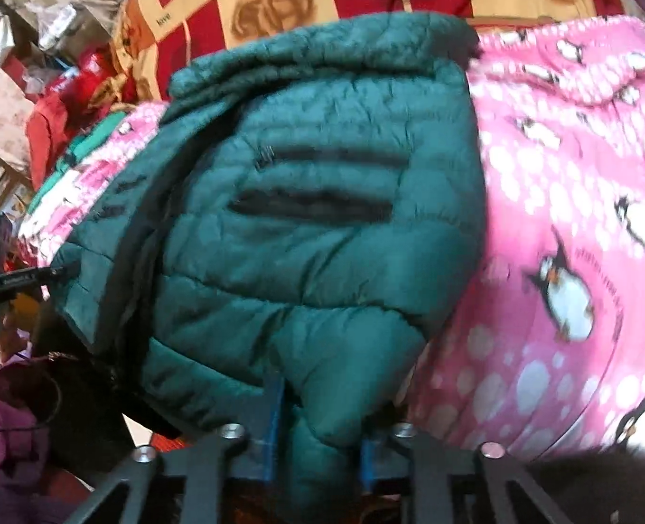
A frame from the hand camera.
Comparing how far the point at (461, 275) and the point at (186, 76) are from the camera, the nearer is the point at (461, 275).
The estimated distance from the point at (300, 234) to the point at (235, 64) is 30 centimetres.
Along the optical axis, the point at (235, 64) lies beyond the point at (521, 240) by 16 centimetres.
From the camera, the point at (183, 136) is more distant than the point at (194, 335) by 13 centimetres.
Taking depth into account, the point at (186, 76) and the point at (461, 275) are 46 centimetres apart.
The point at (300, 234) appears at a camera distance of 14 centimetres.
